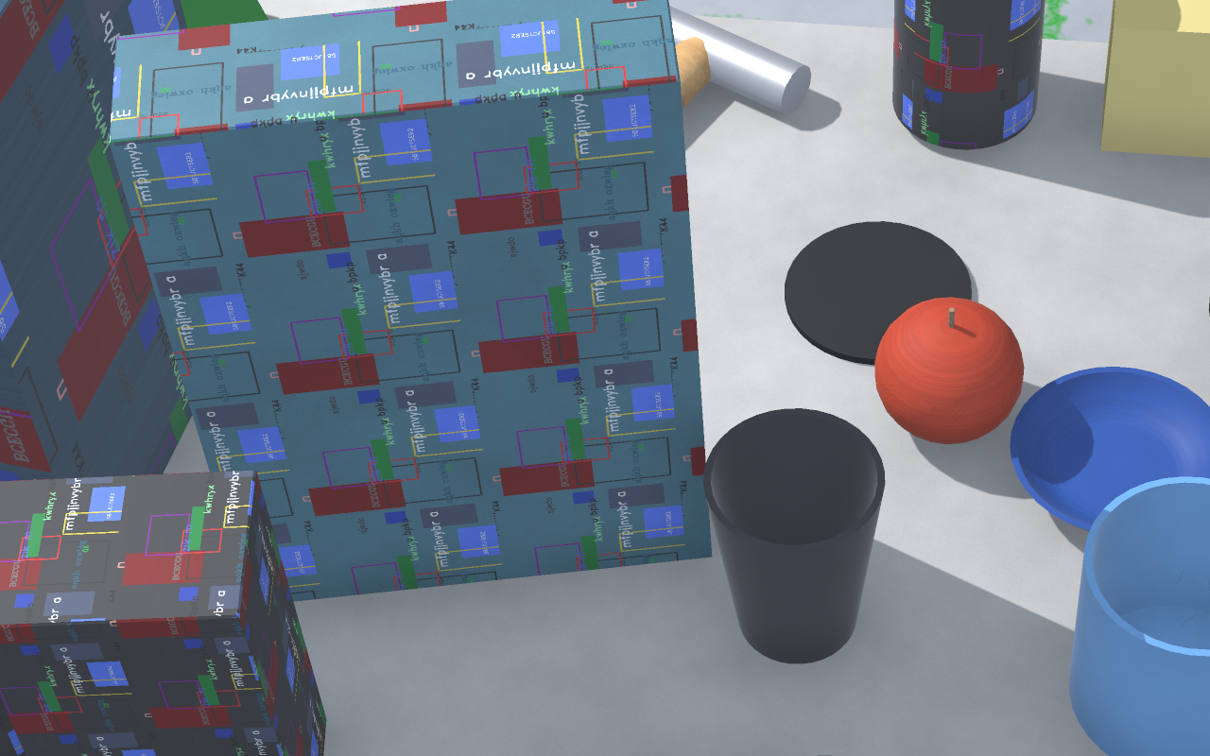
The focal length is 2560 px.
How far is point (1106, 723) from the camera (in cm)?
101.3
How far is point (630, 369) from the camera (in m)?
1.006
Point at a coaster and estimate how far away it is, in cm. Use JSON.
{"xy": [868, 284], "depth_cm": 119.5}
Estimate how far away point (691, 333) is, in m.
0.993
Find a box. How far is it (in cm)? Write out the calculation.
Pixel: (430, 282)
Edge pixels: (165, 323), (692, 266)
Span in pixels = sqrt((692 - 165)^2 + (323 - 266)^2) = 530 px
Real span: about 20.0 cm
Distance = focal length * real span / span in pixels = 2560 * 20.0 / 530 = 96.6 cm
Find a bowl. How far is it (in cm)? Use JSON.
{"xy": [1107, 438], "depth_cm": 112.6}
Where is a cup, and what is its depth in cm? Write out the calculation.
Pixel: (795, 503)
Edge pixels: (758, 651), (809, 409)
Span in pixels = sqrt((809 - 758)^2 + (651 - 409)^2) = 247 px
Real span: about 10.7 cm
Distance = focal length * real span / span in pixels = 2560 * 10.7 / 247 = 110.9 cm
